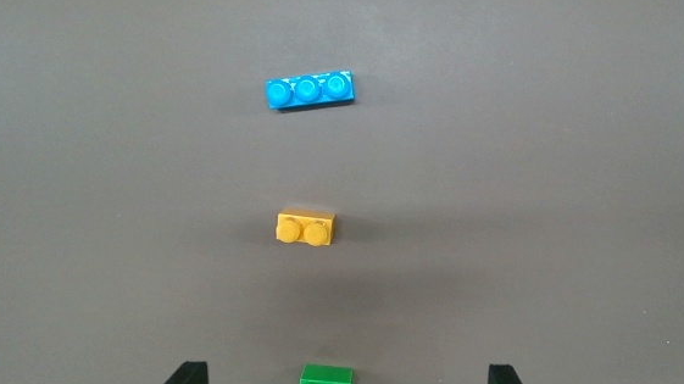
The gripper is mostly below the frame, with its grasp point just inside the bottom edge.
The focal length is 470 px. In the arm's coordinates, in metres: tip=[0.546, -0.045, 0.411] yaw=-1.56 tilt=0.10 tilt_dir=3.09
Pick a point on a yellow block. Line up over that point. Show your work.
Yellow block: pixel (299, 226)
Spot straight below the gripper: (373, 182)
Error right in the image ≈ -0.084 m
Error up in the image ≈ -0.040 m
Image right, in the arm's axes = (cos(yaw), sin(yaw)) = (cos(-1.56), sin(-1.56)) = (0.011, -1.000)
Image up, in the arm's axes = (-sin(yaw), cos(yaw)) = (1.000, 0.011)
Move = error right · image right + error up · image up = -0.084 · (0.011, -1.000) + (-0.040) · (1.000, 0.011) = (-0.041, 0.084) m
Goal = tip + move = (0.546, -0.045) + (-0.041, 0.084) = (0.505, 0.039) m
Distance to move = √((-0.041)² + 0.084²) = 0.093 m
Lined up before the move (within 0.02 m)? 0.093 ≥ 0.02, so no
